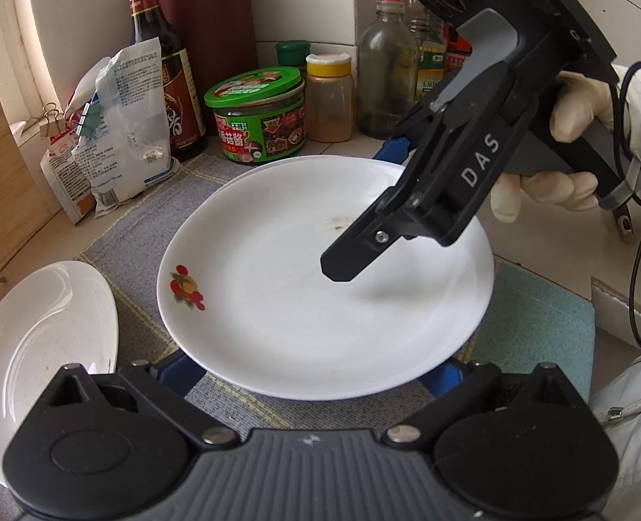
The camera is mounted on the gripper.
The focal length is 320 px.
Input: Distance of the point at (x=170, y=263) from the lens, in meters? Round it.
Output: Roughly 0.15 meters.
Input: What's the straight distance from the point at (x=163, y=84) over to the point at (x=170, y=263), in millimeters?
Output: Roughly 221 millimeters in a straight line.
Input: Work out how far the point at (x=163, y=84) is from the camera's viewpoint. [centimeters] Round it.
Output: Somewhere near 25 centimeters.
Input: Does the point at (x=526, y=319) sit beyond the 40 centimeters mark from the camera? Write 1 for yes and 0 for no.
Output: 0
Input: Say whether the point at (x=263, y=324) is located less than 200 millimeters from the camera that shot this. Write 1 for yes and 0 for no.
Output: 1
